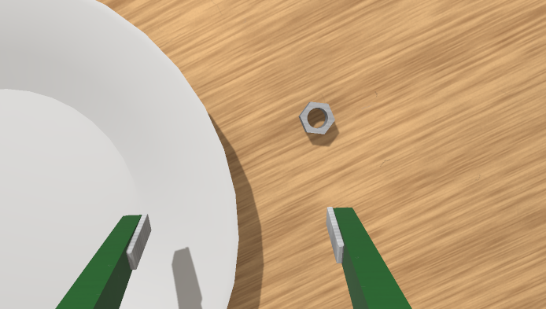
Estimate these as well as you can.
The nut at (327, 117) has a depth from the camera of 0.158 m.
Along the camera's viewing axis, the spot at pixel (248, 72) is 0.161 m out.
The plate at (59, 163) is at a depth of 0.157 m.
